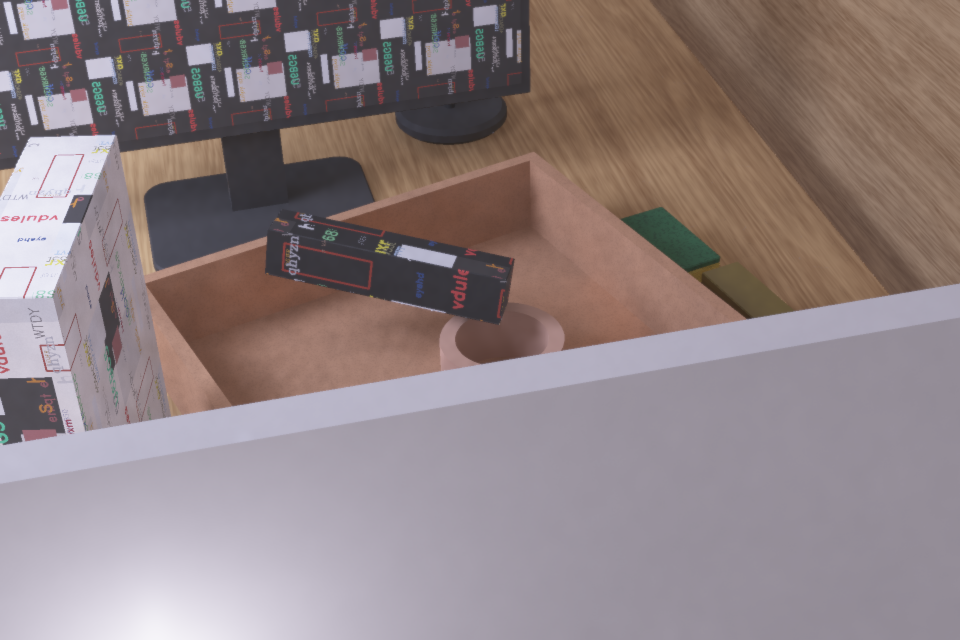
> What's the depth of the point at [250, 277] in this frame? Give it in m.
1.30 m
> Give me the direct distance from the box at [389, 266] to the monitor at [245, 91]. Give it in m.
0.28 m
> Let me know the depth of the box at [389, 266]. Give it in m.
1.21 m
> Distance of the monitor at [245, 91] from the lens? Give it in m.
1.38 m
> Where along the depth axis is the point at [689, 224], counting from the camera? Give it in m.
1.44 m
